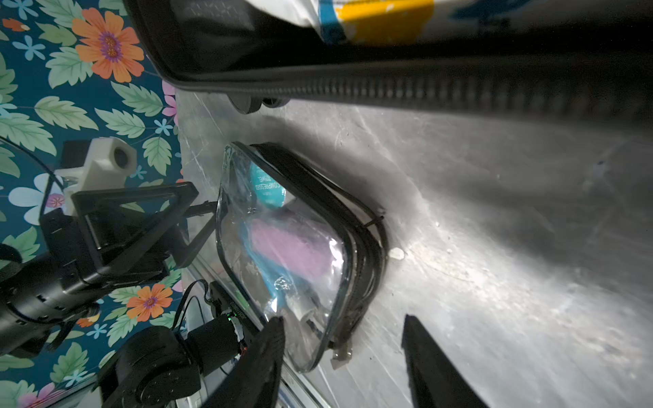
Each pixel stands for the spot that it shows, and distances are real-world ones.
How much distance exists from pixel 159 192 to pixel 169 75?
0.385ft

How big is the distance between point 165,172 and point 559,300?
0.66 m

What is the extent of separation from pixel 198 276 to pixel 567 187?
59.4 cm

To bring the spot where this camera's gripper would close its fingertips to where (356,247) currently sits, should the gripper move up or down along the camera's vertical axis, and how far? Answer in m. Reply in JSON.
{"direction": "up", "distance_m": 0.022}

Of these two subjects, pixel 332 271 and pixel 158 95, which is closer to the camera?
pixel 332 271

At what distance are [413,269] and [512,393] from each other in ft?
0.27

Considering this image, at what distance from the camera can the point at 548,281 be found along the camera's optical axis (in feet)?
0.37

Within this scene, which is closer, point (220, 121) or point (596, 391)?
point (596, 391)

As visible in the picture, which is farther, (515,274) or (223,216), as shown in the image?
(223,216)

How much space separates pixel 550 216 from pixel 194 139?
46.9 centimetres

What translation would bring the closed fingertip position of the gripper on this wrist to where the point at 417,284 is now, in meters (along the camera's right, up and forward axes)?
(0.054, -0.006, 0.065)

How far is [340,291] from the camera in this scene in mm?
143

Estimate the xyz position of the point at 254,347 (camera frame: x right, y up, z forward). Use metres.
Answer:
(-0.028, -0.045, 0.073)

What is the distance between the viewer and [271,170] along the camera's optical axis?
184 millimetres

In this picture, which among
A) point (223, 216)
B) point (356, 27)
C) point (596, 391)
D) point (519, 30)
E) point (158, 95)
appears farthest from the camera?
point (158, 95)

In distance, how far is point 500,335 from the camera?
0.13m

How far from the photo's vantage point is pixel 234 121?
295mm

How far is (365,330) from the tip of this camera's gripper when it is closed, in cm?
12.2

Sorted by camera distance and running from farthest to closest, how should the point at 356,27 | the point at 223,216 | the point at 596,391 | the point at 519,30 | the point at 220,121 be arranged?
the point at 220,121, the point at 223,216, the point at 596,391, the point at 356,27, the point at 519,30

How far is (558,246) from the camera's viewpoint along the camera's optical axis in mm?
109

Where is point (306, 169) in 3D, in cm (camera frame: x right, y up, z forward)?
(-3.2, 2.4, 21.6)

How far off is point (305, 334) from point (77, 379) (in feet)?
2.22

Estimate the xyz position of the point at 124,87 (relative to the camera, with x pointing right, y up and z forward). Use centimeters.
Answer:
(-41.8, 19.8, 44.0)

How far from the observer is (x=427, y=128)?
0.459ft

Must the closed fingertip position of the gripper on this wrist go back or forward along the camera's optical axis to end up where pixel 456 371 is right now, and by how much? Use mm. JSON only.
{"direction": "back", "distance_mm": 29}

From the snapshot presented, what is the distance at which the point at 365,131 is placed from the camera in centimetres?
16.9

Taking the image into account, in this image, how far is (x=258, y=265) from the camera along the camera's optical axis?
0.22m
